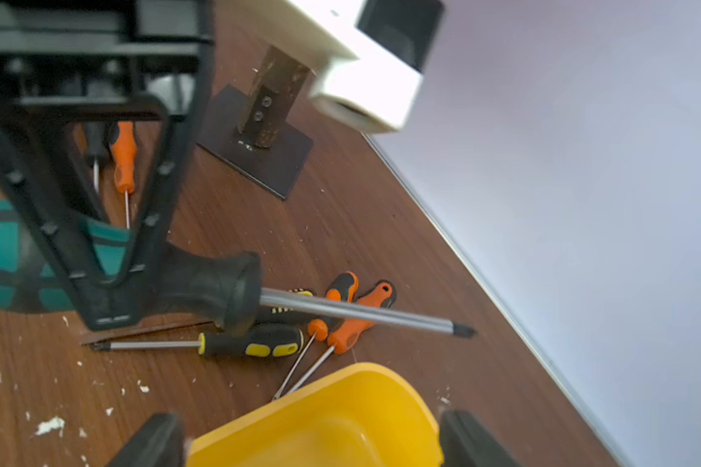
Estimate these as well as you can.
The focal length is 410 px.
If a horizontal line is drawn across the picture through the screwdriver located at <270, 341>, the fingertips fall below it.
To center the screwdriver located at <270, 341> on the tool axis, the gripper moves 3 cm left and 16 cm down.
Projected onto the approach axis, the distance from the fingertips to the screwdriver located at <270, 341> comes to 20 cm.
